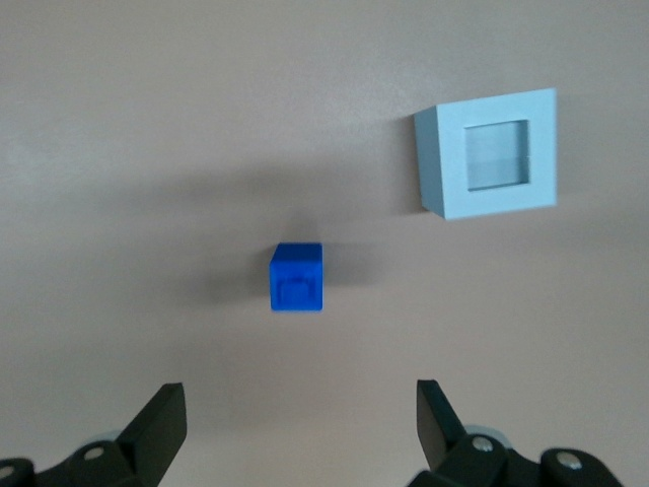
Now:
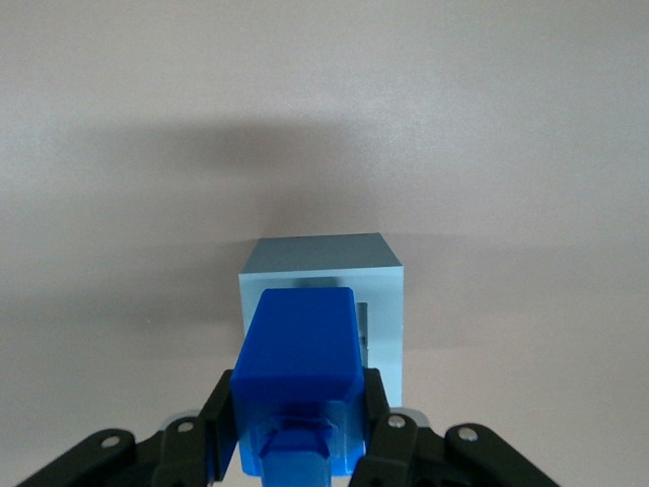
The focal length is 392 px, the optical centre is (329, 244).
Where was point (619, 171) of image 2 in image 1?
out of view
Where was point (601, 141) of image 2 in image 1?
out of view
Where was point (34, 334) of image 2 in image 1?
[243, 211]
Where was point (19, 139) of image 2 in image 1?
[234, 50]
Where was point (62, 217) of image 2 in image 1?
[265, 110]
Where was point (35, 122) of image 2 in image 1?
[246, 35]
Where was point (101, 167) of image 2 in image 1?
[296, 66]
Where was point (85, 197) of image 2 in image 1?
[283, 92]
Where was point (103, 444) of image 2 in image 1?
on the gripper
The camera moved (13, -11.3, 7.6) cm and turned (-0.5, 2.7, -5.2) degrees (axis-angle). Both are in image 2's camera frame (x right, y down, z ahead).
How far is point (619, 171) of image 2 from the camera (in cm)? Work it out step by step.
In image 1: out of view, so can't triangulate
Estimated depth ~ 29.2 cm
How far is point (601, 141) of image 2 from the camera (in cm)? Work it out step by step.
In image 1: out of view, so can't triangulate
Estimated depth ~ 28.7 cm
